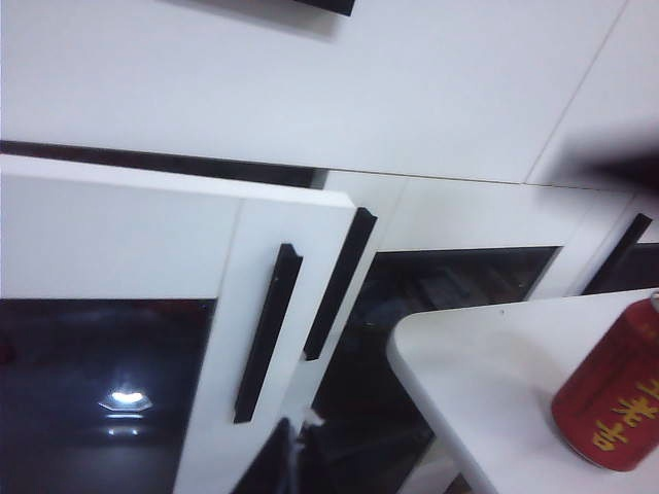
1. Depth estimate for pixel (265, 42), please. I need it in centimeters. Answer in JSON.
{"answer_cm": 24.7}
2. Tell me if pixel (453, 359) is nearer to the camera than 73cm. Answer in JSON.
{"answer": true}
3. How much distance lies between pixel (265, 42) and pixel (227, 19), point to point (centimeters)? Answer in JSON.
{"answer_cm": 2.3}
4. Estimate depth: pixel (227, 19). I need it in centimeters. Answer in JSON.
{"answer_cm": 23.2}
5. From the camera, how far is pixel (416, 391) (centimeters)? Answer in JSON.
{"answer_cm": 33.4}
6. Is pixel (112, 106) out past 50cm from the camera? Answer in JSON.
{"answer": false}
